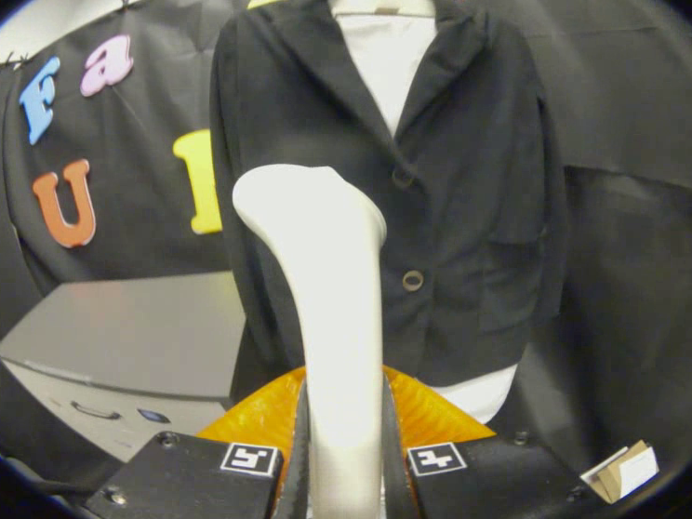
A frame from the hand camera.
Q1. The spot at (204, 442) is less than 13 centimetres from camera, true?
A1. Yes

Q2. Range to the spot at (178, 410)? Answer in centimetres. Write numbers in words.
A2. Twenty-six centimetres

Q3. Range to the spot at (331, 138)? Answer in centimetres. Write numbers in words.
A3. Twenty-seven centimetres

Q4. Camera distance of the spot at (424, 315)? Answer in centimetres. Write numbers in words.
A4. Thirty-four centimetres

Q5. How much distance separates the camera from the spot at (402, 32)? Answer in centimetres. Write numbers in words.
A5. Twenty-three centimetres

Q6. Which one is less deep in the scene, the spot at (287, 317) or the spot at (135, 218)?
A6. The spot at (287, 317)

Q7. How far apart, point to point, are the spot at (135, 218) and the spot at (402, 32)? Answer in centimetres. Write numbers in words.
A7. Eighty-four centimetres

